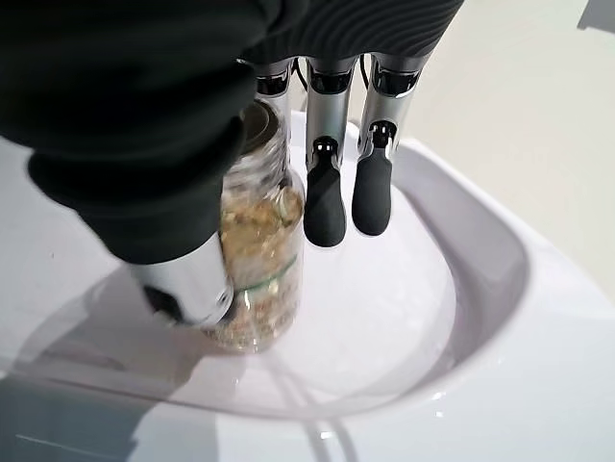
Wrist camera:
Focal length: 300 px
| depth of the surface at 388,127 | 4.4 inches |
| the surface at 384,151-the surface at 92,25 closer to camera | The surface at 92,25 |
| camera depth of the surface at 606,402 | 4.1 inches |
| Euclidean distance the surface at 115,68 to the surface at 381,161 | 3.6 inches |
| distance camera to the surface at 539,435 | 3.8 inches |
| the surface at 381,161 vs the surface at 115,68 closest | The surface at 115,68 |
